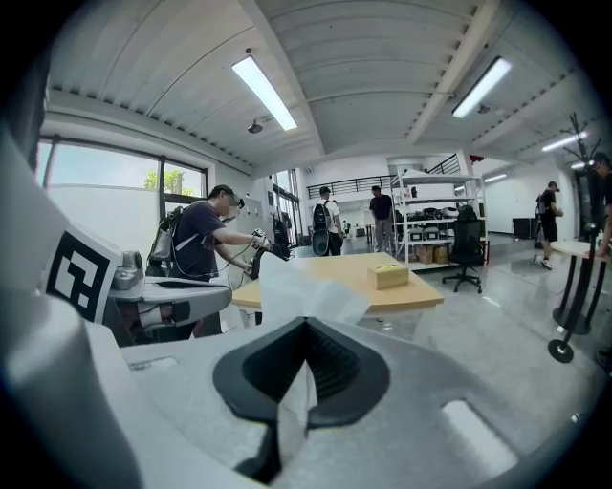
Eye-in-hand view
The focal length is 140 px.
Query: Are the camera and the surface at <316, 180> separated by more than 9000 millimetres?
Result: no
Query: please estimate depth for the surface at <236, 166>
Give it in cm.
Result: around 259.9 centimetres
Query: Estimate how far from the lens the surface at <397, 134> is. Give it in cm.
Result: around 219.0 centimetres
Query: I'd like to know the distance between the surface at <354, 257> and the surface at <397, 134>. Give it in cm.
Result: around 286.6 centimetres
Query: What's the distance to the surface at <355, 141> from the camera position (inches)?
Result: around 100.3 inches
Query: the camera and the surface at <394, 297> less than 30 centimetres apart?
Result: no
